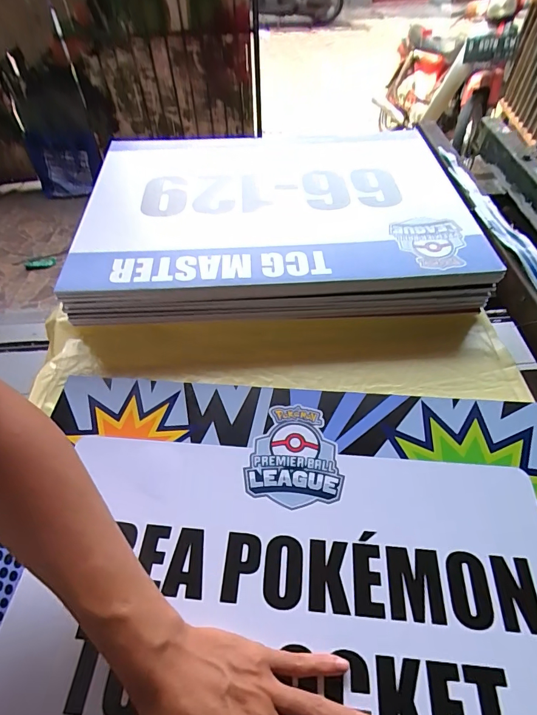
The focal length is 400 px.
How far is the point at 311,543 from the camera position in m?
0.390

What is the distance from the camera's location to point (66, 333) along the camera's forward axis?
571 mm

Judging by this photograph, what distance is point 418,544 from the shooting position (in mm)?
387

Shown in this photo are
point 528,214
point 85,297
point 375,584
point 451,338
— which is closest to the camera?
point 375,584

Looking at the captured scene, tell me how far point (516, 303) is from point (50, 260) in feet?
7.031

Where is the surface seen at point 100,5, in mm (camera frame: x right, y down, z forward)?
(-758, -1588, 1785)

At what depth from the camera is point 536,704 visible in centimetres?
31.5

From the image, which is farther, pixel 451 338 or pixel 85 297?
pixel 451 338

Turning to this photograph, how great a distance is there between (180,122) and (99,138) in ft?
1.629

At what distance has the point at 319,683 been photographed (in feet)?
1.054

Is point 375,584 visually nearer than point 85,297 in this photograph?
Yes

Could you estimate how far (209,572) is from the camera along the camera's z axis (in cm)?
37.8

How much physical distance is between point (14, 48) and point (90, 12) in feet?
1.577

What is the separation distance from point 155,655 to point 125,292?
386 mm

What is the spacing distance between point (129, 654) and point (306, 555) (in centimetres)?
16.9

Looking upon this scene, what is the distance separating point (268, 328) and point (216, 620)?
0.348m

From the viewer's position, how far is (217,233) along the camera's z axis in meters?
0.666

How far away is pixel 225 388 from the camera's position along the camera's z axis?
498mm

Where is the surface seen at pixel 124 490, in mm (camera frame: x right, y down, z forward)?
(-153, 141, 419)

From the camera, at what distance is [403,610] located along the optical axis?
13.98 inches

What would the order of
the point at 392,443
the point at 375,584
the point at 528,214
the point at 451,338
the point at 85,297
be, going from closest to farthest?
1. the point at 375,584
2. the point at 392,443
3. the point at 85,297
4. the point at 451,338
5. the point at 528,214

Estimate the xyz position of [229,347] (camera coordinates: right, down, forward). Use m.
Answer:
(-0.054, -0.014, 0.550)
